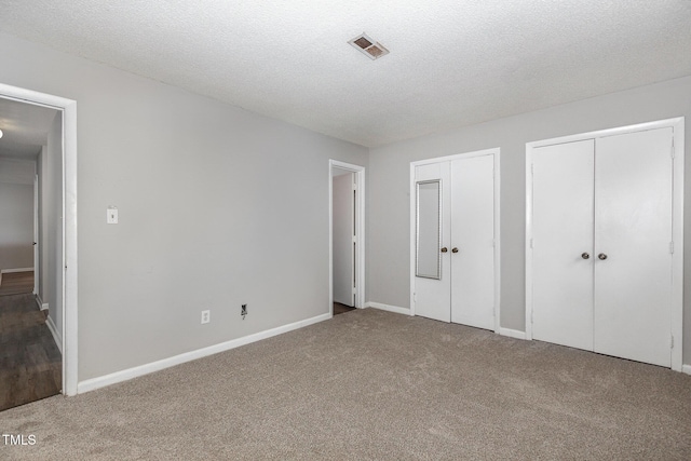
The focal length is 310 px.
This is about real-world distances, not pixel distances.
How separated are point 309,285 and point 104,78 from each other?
290 centimetres

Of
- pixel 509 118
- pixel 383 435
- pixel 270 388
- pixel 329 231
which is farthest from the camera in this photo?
pixel 329 231

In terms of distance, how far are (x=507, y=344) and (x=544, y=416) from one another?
137cm

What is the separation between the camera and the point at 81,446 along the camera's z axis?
175 centimetres

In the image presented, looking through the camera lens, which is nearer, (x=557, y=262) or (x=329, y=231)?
(x=557, y=262)

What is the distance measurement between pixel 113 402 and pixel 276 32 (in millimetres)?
2785

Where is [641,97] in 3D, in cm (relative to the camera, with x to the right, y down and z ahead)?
(272, -122, 289)

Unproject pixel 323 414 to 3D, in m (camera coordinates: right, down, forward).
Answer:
(-0.15, 1.22, 2.09)

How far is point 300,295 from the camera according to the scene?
4.00 m

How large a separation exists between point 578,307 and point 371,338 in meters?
2.17

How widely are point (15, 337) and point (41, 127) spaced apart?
2.46 m

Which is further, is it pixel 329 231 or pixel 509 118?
pixel 329 231

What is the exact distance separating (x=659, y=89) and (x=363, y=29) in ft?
9.17

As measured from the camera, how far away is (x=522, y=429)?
75.7 inches

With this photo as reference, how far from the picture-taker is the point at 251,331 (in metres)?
3.45

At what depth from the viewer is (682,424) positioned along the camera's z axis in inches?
77.5

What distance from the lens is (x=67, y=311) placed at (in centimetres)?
235

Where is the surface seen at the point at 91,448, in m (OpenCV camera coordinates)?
(-1.40, 1.20, 1.74)

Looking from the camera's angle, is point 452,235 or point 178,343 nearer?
point 178,343

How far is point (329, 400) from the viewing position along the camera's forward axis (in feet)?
7.43

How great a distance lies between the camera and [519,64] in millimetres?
2469

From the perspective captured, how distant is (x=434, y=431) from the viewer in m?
1.90

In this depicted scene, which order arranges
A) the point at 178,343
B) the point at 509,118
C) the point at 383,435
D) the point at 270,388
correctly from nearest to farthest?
1. the point at 383,435
2. the point at 270,388
3. the point at 178,343
4. the point at 509,118
